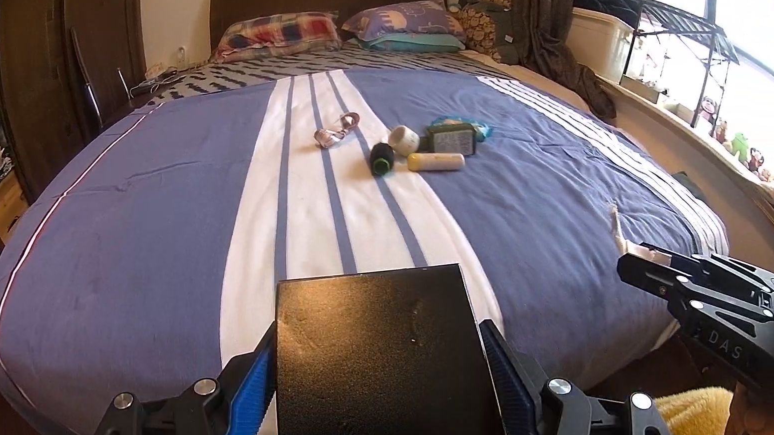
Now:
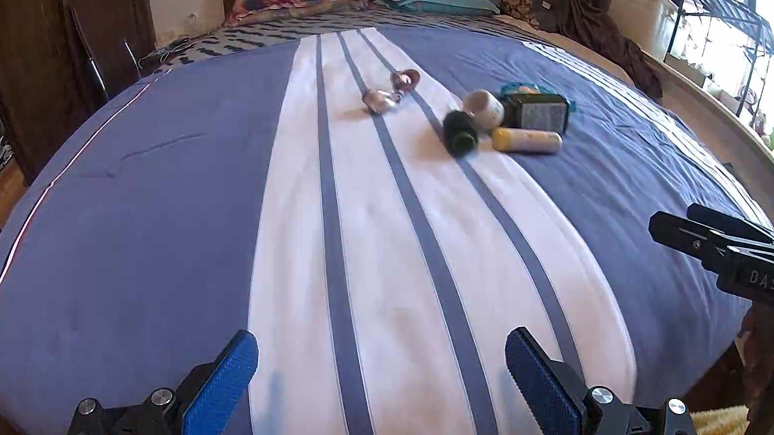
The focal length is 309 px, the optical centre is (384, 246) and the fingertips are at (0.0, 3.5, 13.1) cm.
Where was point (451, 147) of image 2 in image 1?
[372, 169]
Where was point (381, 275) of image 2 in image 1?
[309, 257]
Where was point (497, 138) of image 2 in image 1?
[410, 161]
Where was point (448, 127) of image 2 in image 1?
[372, 155]
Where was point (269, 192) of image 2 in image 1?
[243, 204]
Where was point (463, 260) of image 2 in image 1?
[363, 240]
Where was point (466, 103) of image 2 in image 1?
[390, 136]
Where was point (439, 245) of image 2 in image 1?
[349, 235]
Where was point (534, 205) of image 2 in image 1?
[426, 207]
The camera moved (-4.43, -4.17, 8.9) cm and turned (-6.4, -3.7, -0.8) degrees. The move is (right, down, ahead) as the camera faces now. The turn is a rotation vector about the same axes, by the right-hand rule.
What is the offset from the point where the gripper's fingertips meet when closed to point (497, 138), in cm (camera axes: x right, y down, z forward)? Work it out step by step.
Same point in image 1: (410, 161)
Lens distortion: too large to triangulate
Depth: about 24.6 cm
Right of the camera: about 9.9 cm
Down from the camera: about -9.4 cm
From the fingertips = (right, down, depth) - fingertips = (9.9, -9.4, 24.6) - (0.0, 3.5, 13.1) = (9.9, -12.9, 11.5) cm
Is that point where the fingertips would close? no
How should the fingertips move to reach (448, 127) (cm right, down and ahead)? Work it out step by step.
Same point in image 1: (372, 155)
Lens distortion: too large to triangulate
Depth: about 24.3 cm
Right of the camera: about 5.4 cm
Down from the camera: about -10.0 cm
From the fingertips = (right, down, depth) - fingertips = (5.4, -10.0, 24.3) - (0.0, 3.5, 13.1) = (5.4, -13.5, 11.2) cm
Is that point where the fingertips would close? no
